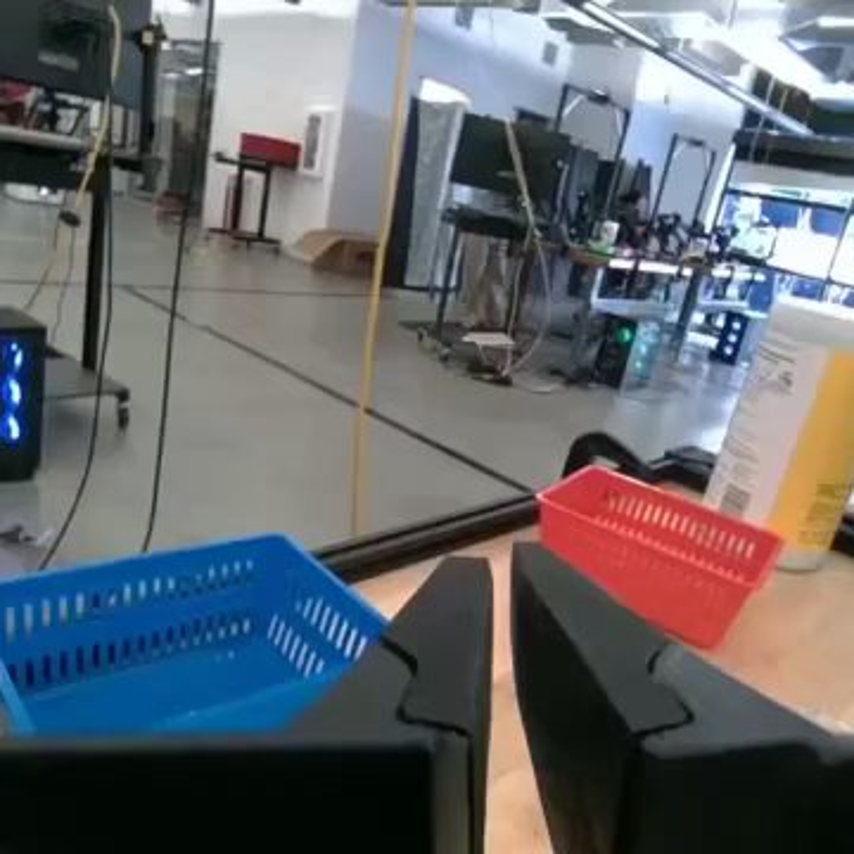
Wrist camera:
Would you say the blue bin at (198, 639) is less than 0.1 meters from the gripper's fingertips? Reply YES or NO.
NO
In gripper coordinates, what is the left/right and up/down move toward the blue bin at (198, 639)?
0.122 meters to the left, 0.169 meters down
